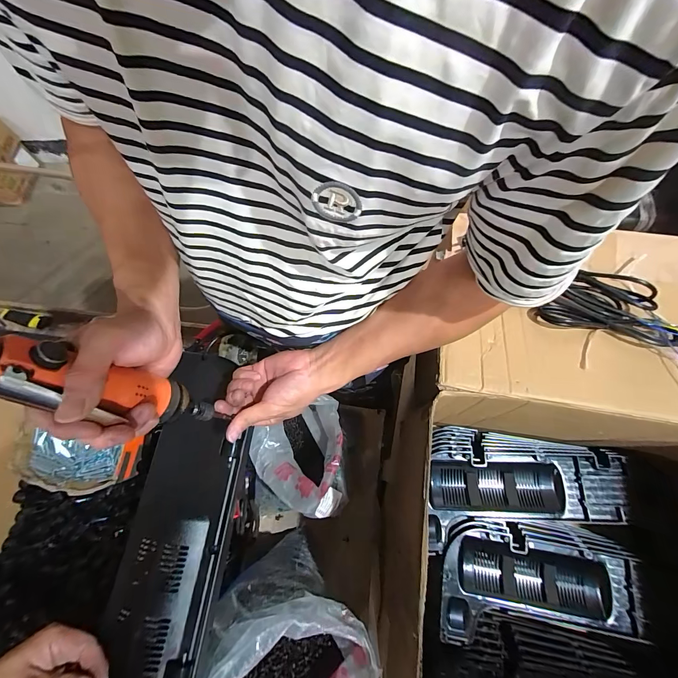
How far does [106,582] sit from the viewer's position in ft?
1.74

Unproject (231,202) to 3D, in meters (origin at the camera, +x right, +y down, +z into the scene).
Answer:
(-0.083, -0.105, 0.247)

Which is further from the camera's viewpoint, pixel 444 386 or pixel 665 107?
pixel 444 386

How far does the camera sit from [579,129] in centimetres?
14.9

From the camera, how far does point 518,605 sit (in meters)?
0.56

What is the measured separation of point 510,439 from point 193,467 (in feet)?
1.98

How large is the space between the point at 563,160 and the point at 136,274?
0.34 meters

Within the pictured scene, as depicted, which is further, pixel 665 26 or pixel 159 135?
pixel 159 135

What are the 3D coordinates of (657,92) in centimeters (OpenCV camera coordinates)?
(13.0, -10.0, 13.1)

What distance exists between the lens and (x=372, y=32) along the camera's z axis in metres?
0.13

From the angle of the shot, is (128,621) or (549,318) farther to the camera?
(549,318)

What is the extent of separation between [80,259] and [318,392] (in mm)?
2017

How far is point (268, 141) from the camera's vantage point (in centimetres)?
19.5

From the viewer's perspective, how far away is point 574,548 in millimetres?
582

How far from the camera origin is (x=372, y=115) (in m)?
0.15

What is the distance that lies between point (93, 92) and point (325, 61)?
0.16 m

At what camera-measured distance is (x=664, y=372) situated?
495mm

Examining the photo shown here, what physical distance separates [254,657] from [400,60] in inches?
22.96

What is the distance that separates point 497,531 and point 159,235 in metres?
0.71

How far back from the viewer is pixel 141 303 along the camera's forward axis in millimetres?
284

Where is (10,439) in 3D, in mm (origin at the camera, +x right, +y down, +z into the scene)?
(-565, 173, 554)

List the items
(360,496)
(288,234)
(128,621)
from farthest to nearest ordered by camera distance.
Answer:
1. (360,496)
2. (128,621)
3. (288,234)

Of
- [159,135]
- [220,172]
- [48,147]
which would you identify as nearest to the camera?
[159,135]
